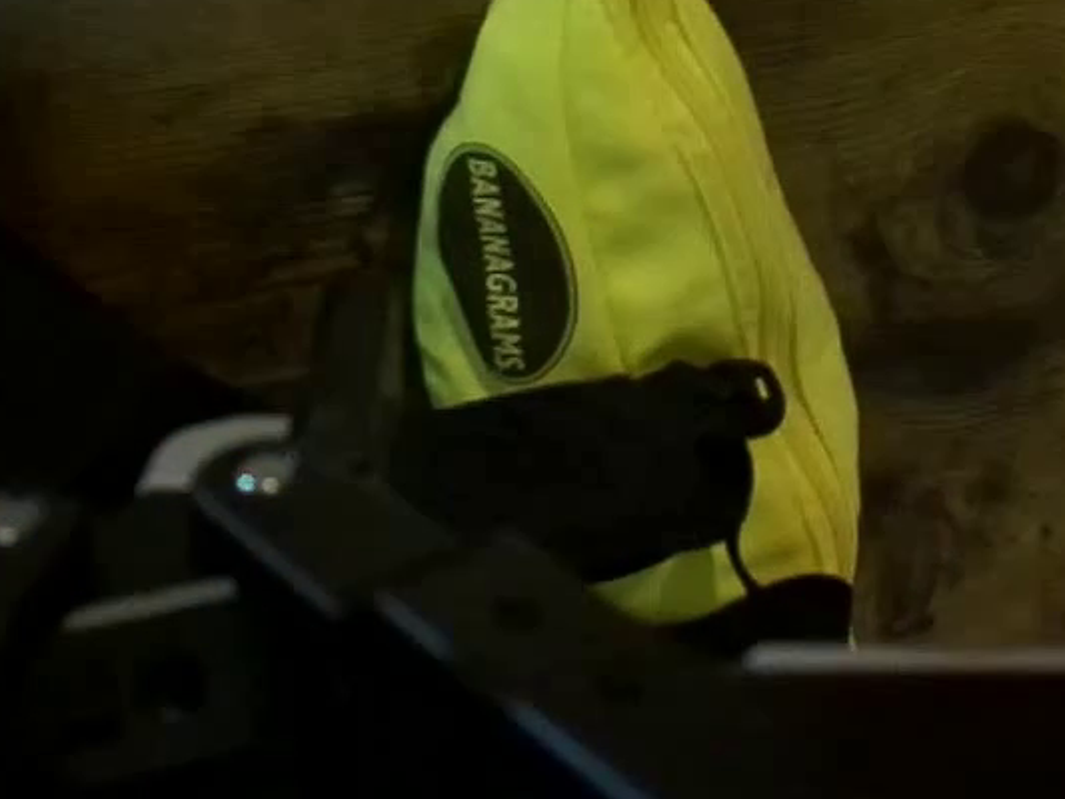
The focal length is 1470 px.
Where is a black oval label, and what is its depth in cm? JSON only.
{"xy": [504, 254], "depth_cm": 29.0}
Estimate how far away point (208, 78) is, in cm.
32.3
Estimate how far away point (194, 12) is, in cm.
31.8
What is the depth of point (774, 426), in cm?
29.1
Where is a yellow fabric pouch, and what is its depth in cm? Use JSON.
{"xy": [610, 264], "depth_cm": 28.3}
